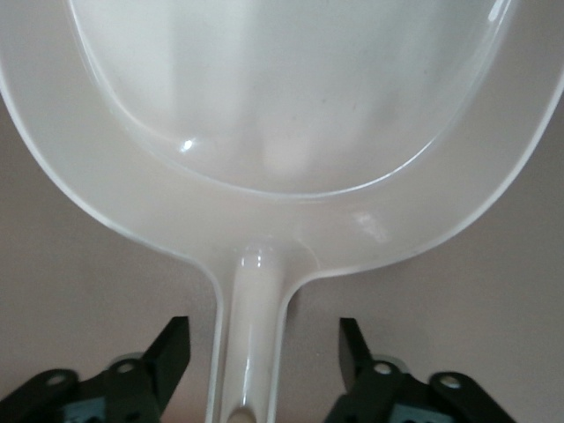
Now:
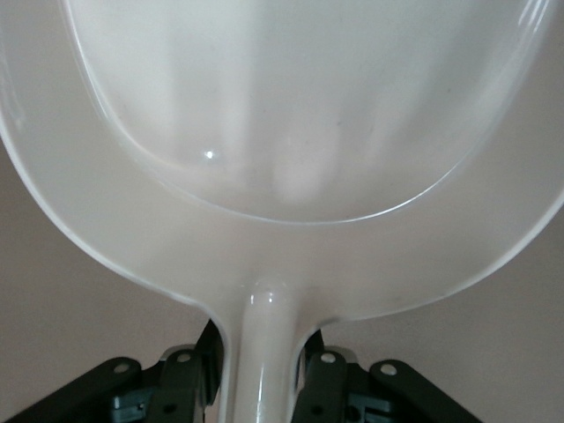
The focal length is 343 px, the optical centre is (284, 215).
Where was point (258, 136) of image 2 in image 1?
[246, 110]
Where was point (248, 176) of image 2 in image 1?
[235, 149]
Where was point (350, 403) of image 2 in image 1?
on the gripper
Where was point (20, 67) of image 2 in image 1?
[18, 29]
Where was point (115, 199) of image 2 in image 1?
[109, 163]
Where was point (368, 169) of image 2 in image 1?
[348, 146]
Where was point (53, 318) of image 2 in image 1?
[39, 285]
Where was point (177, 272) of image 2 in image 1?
[167, 232]
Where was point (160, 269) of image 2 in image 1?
[151, 228]
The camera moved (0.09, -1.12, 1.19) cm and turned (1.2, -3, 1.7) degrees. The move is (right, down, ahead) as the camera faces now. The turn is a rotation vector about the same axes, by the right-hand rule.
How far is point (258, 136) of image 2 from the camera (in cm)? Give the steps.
Same point in image 1: (246, 110)
Lens distortion: small
Without the rotation = (246, 110) rotated by (-1.2, 3, -1.7) degrees = (261, 119)
Shift in y = 119 − 136 = -17 px
Pixels from centre = 119 − 215 = -96 px
Depth = (focal length × move down − pixels from centre × move ahead) / shift = (343 × (-1.12) − (-96) × 1.19) / (-17) = (-384.16 − (-114.24)) / (-17) = -269.92 / (-17) = 15.9 cm
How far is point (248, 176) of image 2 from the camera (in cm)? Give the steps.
Same point in image 1: (235, 149)
Lens distortion: small
Without the rotation = (235, 149) rotated by (-1.2, 3, -1.7) degrees = (252, 158)
Shift in y = 158 − 176 = -18 px
Pixels from centre = 158 − 215 = -57 px
Depth = (focal length × move down − pixels from centre × move ahead) / shift = (343 × (-1.12) − (-57) × 1.19) / (-18) = (-384.16 − (-67.83)) / (-18) = -316.33 / (-18) = 17.6 cm
